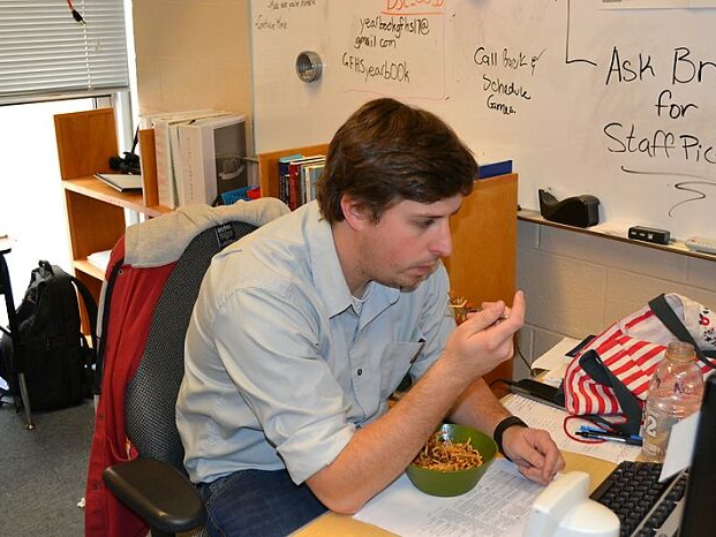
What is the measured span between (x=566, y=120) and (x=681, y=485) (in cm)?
106

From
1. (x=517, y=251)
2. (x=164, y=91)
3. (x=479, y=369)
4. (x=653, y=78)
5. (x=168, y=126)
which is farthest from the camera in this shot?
(x=164, y=91)

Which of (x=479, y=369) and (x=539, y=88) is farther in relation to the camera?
(x=539, y=88)

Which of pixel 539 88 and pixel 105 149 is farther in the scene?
pixel 105 149

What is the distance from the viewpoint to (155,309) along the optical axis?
154 centimetres

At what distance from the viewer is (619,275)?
205cm

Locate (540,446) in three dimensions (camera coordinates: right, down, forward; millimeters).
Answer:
(295, 288, 1367)

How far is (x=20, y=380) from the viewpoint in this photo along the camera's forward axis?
314cm

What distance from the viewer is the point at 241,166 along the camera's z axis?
299 centimetres

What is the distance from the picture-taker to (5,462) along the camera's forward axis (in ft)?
9.64

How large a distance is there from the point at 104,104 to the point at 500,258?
2287 millimetres

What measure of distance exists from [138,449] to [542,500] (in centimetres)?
93

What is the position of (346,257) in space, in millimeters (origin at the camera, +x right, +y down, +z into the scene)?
(-20, -19, 1443)

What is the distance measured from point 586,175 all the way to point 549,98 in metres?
0.21

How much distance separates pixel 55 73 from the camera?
3.50m

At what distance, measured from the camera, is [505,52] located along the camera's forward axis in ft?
6.96

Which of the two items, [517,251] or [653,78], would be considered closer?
[653,78]

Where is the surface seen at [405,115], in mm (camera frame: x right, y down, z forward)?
(76, -247, 1367)

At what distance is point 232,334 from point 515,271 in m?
1.13

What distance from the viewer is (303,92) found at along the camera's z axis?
2.72 m

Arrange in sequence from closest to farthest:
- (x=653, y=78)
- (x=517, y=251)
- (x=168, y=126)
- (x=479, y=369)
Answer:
(x=479, y=369), (x=653, y=78), (x=517, y=251), (x=168, y=126)

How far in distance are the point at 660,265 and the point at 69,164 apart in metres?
2.47

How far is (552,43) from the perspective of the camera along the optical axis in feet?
6.64
